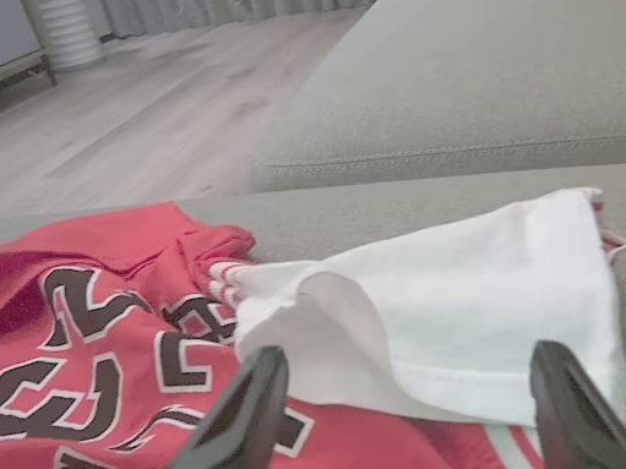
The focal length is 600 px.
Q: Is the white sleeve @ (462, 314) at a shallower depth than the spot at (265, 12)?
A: yes
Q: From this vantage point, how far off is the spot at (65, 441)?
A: In camera coordinates, the spot at (65, 441) has a depth of 200 mm.
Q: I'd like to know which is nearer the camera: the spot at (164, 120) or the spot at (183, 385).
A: In the comparison between the spot at (164, 120) and the spot at (183, 385), the closer to the camera is the spot at (183, 385).
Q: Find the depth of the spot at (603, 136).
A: The spot at (603, 136) lies at roughly 502 mm from the camera.
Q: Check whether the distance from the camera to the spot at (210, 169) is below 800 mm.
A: no
